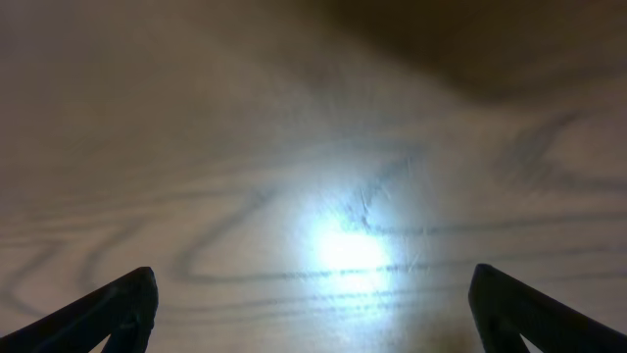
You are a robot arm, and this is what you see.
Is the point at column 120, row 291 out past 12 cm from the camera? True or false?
False.
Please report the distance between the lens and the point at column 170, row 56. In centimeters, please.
Around 19.1 cm.
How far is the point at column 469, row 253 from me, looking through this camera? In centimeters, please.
Around 18.6 cm.
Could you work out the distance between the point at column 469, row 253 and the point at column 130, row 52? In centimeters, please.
Around 23.9 cm.
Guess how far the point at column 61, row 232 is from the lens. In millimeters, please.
Around 252 mm.
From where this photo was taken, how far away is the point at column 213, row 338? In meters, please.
Around 0.247 m.
